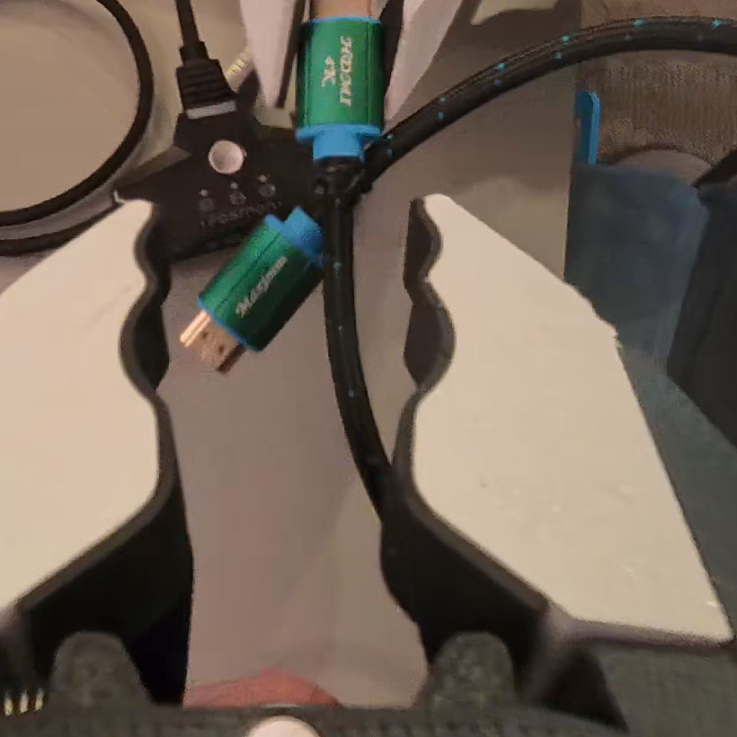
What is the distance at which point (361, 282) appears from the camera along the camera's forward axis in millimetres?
319

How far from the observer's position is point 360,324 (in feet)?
1.032

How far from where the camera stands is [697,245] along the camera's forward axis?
37.9cm

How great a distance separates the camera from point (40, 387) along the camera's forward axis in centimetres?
8.2

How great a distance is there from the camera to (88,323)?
9.2 centimetres

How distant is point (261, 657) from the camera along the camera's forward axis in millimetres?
284

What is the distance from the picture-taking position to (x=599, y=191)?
403mm

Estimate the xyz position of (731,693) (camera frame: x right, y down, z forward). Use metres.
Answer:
(0.028, 0.024, 0.065)

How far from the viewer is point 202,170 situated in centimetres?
28.9

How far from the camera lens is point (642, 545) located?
0.243ft
